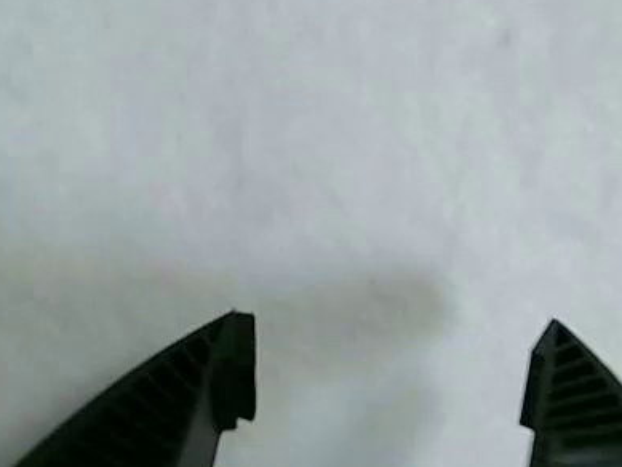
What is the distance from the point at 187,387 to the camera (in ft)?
0.363

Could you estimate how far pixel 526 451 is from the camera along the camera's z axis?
14.2cm

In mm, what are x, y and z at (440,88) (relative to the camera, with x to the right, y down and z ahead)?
(27, -30, 149)

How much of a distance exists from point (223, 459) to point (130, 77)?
3.06 inches

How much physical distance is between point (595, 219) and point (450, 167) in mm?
31

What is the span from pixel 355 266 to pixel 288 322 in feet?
0.057

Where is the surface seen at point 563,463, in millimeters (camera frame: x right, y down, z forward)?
(32, 29, 94)

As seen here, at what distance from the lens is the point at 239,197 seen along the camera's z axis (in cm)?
14.4

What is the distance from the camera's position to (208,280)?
142 millimetres

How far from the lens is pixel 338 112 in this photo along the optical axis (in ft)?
0.483

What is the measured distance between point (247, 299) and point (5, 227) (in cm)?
4.9

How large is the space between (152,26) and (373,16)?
0.149 ft

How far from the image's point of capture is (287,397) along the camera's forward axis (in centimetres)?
14.1

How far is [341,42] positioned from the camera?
0.489 ft

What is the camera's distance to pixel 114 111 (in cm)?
14.4

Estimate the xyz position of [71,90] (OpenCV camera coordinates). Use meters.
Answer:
(-0.048, -0.029, 0.144)

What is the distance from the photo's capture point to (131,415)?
4.13 inches

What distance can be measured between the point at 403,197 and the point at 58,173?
0.227 ft
